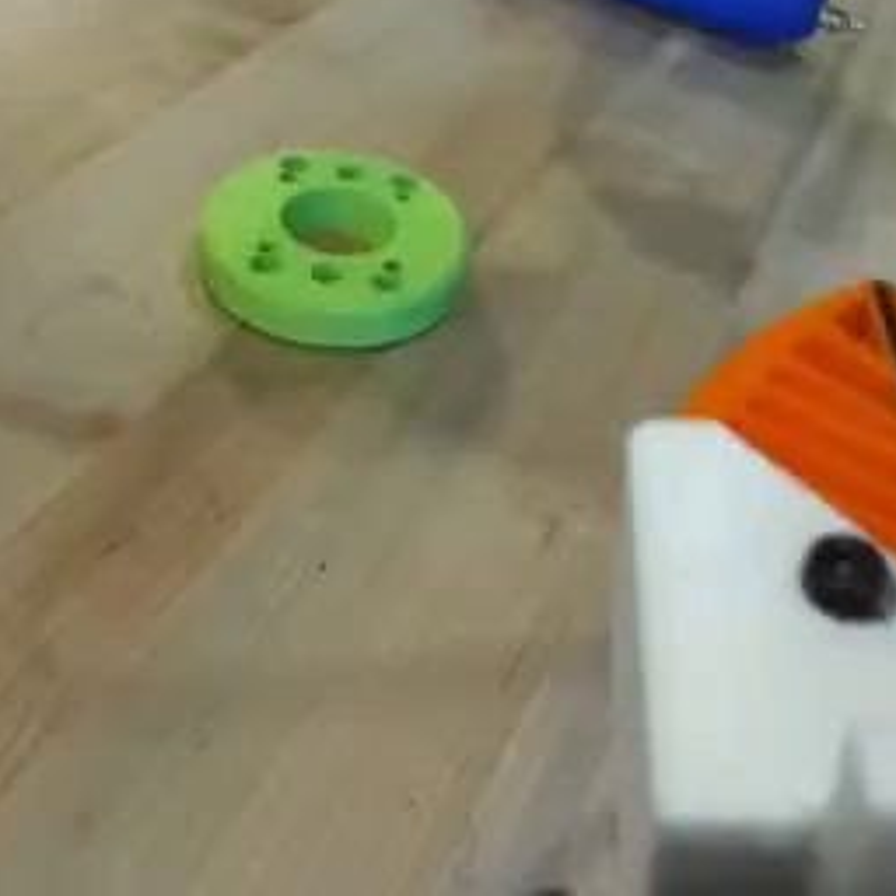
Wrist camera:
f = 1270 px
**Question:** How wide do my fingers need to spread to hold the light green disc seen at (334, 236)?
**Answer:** Just about 3.4 in.

